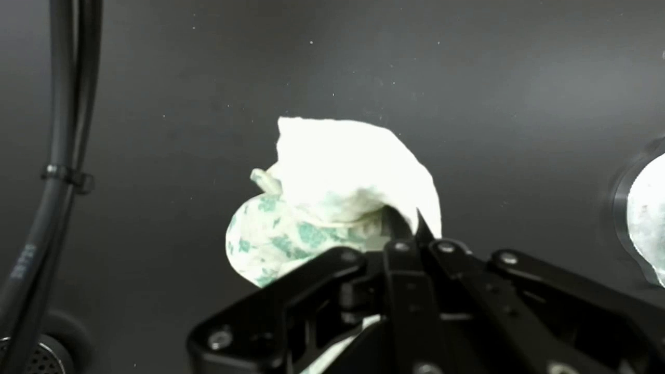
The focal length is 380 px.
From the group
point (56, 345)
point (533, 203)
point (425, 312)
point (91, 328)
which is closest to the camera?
point (425, 312)

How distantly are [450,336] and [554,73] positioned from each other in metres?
0.467

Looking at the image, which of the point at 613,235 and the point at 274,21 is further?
the point at 613,235

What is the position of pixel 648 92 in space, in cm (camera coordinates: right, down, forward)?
(39.2, -12.0, 47.6)

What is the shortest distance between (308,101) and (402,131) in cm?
10.9

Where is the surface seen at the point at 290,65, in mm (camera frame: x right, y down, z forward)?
(-46, -131, 406)

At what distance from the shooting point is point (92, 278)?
1.262 ft

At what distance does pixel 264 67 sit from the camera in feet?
1.320

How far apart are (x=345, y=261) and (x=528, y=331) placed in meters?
0.053

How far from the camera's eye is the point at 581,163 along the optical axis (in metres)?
0.465

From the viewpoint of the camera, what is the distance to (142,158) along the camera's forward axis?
0.388 meters

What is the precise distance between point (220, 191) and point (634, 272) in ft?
1.697

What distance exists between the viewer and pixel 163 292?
0.395 meters

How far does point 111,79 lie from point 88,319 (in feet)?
0.794

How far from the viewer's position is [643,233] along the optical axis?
0.460m

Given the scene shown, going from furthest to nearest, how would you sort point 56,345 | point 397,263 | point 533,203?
point 533,203, point 56,345, point 397,263

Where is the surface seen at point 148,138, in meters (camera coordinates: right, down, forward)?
(-0.188, -0.051, 0.388)

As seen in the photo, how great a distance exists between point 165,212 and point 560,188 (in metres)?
0.453

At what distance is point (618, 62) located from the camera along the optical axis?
46.7 cm

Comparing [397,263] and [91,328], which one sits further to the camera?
[91,328]

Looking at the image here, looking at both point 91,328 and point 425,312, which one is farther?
point 91,328

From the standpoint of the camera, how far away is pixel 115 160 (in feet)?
1.260

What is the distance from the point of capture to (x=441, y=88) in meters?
0.433
